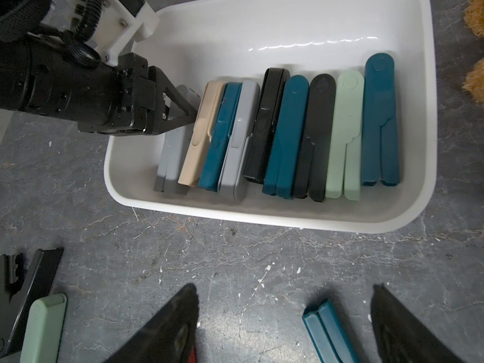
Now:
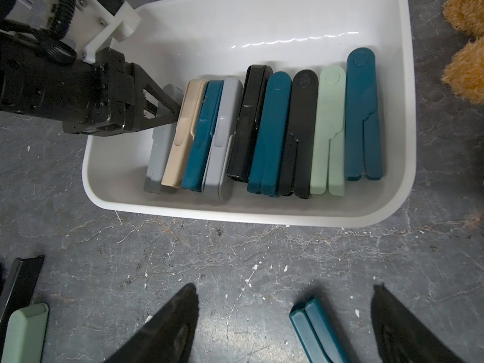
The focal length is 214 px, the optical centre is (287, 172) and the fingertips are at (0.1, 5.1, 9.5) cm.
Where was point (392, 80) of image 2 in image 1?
[412, 86]
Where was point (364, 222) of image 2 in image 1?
[381, 228]
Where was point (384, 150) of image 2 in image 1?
[401, 157]
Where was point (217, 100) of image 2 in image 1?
[235, 102]
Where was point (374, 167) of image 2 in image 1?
[391, 173]
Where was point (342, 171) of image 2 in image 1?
[358, 176]
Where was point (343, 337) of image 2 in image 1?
[355, 341]
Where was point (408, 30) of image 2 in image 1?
[431, 36]
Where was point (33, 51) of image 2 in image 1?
[61, 55]
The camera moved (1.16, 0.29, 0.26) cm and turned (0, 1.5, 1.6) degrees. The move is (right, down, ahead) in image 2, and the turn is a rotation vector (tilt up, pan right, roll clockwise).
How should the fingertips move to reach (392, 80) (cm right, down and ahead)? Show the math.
Match in image 1: (412, 86)
Lens distortion: small
Without the rotation = (412, 86) rotated by (0, -1.5, -1.6) degrees = (402, 84)
Parallax in x = 402 − 392 = 10 px
Pixels from centre = 402 − 287 = 115 px
Depth = (focal length × move right − pixels from centre × move ahead) ÷ parallax = (214 × 1.16 − 115 × 0.26) ÷ 10 = (248.24 − 29.9) ÷ 10 = 218.34 ÷ 10 = 21.8 cm
Right of the camera ≈ 10.8 cm
Down from the camera ≈ -8.8 cm
From the fingertips = (right, down, depth) − fingertips = (10.8, -8.8, 21.8) − (0.1, 5.1, 9.5) = (10.7, -13.9, 12.3) cm
Would the fingertips close on that exact spot? no
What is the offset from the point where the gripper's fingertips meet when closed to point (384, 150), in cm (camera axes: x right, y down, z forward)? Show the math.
Match in image 1: (401, 157)
Lens distortion: small
Without the rotation = (401, 157) rotated by (0, -1.5, -1.6) degrees = (393, 154)
Parallax in x = 393 − 384 = 9 px, too small to triangulate
Estimated depth ≈ 22.3 cm
Right of the camera ≈ 10.1 cm
Down from the camera ≈ -2.1 cm
From the fingertips = (right, down, depth) − fingertips = (10.1, -2.1, 22.3) − (0.1, 5.1, 9.5) = (10.0, -7.2, 12.8) cm
Would the fingertips close on that exact spot? no
